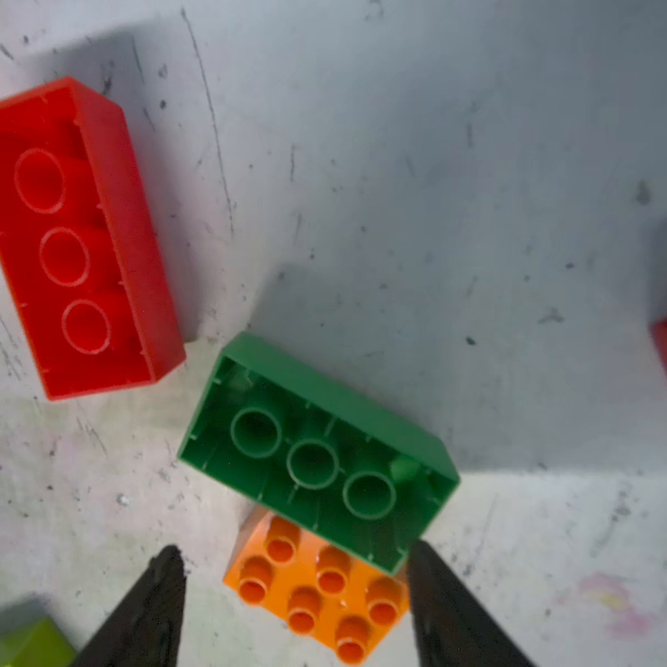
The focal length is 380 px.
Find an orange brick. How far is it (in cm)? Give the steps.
Position in the image: (338, 601)
Opposite edges: (233, 554), (393, 625)
Span in pixels = sqrt((393 - 233)^2 + (625 - 554)^2) = 175 px
True span ≈ 4.7 cm
Depth = focal length * true span / span in pixels = 380 * 4.7 / 175 = 10.2 cm
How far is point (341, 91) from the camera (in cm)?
9.4
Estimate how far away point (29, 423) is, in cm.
13.3
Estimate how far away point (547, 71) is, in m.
0.087
